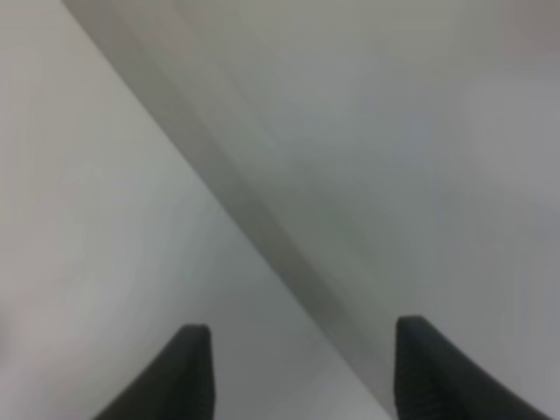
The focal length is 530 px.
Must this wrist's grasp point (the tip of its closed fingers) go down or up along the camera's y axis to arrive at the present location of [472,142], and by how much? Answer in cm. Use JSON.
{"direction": "up", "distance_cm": 6.1}

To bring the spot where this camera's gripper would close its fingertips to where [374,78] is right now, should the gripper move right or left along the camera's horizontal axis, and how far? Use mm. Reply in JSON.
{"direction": "right", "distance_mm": 39}

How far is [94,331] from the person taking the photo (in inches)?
8.96

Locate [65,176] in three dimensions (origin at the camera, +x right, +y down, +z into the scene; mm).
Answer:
(-95, -15, 234)

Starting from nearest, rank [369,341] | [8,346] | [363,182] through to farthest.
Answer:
[8,346] → [363,182] → [369,341]

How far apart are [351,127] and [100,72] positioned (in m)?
0.12

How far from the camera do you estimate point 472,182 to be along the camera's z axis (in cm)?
25.2

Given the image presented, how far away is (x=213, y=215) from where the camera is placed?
28.1 centimetres

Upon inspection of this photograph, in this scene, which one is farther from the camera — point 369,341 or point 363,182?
point 369,341

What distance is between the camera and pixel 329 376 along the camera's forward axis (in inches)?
12.24

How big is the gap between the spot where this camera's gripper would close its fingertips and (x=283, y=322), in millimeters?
180

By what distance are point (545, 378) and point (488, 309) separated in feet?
0.18

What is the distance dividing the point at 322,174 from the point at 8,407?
0.598 feet

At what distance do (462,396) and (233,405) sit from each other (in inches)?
7.85

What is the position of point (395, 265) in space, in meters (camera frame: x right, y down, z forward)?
(0.066, 0.032, 0.310)

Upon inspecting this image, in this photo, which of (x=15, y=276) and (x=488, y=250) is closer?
(x=15, y=276)

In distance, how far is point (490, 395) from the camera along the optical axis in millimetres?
84

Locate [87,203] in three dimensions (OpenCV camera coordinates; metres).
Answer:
(-0.087, -0.003, 0.238)

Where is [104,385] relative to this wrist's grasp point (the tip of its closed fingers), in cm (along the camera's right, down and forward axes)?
(-7.7, 4.3, 10.5)

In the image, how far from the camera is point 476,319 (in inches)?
11.95

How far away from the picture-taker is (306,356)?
303 mm

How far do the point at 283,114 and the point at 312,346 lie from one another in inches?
5.24

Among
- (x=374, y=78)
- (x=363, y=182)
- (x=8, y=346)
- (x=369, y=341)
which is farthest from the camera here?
(x=369, y=341)

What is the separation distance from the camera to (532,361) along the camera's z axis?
301mm

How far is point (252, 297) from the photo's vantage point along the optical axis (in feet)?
0.94

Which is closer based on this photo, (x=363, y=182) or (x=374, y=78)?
(x=374, y=78)

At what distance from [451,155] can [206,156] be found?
0.445 feet
